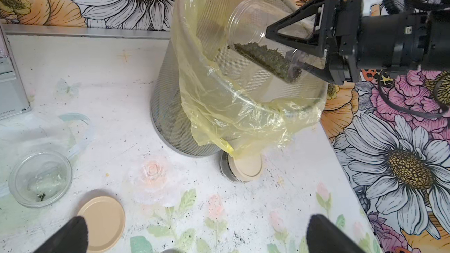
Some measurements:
Which side of the image would the held jar at (256,35) move toward on its way to the empty jar at (40,178), the left or the right?

left

Toward the held jar at (256,35), does the yellow bag at (235,115) need to move up or down in the image?

up

Which direction, right or left, would a robot push the empty jar at (40,178) to get it to the yellow bag at (235,115)?

right

Direction in the image for moving the yellow bag at (235,115) to the empty jar at (40,178)? Answer up or down.

down

Is the gripper's fingertip position past the held jar at (256,35) after moving 50 cm forward? Write 1 for yes and 0 for no.

1

